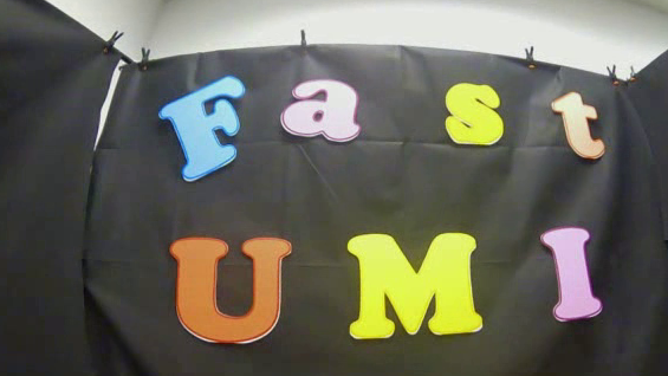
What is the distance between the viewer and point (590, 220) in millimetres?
897

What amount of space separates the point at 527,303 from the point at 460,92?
2.417 feet

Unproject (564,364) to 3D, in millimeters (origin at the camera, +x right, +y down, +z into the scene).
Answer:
(603, 497, 744)

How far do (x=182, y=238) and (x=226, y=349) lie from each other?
339mm

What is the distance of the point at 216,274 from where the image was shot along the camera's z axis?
2.904 feet

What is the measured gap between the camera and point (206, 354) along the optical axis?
0.79 meters

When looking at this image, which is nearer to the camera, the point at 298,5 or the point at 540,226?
the point at 540,226

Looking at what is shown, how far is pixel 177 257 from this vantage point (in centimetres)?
88.8

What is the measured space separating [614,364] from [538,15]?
1905mm

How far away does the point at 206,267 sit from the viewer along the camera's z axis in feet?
2.90

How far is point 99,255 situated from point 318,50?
95.6 cm

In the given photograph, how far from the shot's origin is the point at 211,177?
99.6 cm

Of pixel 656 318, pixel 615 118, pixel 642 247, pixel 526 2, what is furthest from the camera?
pixel 526 2

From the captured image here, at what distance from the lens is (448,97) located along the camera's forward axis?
110.4cm

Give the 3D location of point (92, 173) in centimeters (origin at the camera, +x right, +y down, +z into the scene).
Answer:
(-69.8, -8.3, 94.1)

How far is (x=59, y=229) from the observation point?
76.7cm

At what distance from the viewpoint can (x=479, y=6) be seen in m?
1.73

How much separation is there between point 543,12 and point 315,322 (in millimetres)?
2072

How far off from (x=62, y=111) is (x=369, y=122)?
0.88 m

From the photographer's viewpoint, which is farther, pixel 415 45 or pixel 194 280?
pixel 415 45

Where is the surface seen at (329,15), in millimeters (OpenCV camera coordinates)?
(-42, -1047, 1821)

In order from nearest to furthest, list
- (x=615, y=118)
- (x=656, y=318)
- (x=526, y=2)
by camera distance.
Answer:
(x=656, y=318)
(x=615, y=118)
(x=526, y=2)

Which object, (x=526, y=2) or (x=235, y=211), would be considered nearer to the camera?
(x=235, y=211)
